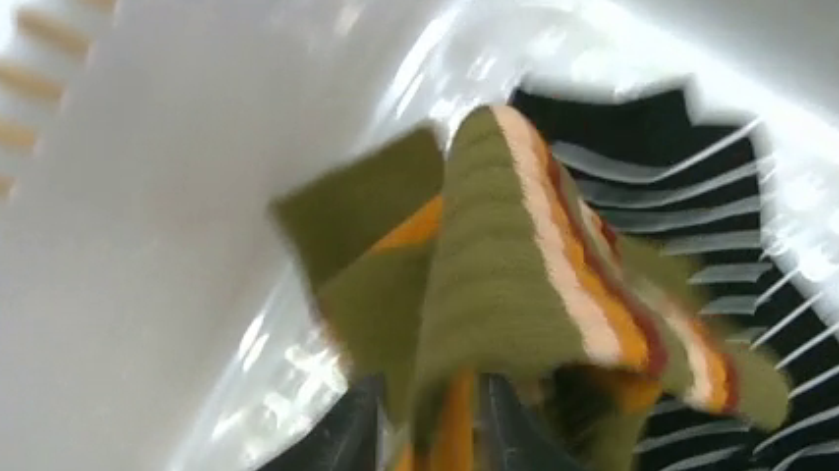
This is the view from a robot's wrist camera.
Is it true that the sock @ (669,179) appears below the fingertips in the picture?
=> No.
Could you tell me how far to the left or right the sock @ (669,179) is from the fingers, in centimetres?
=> Right by 7.7 cm.
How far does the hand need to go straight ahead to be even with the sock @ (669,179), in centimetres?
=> Approximately 11.7 cm.
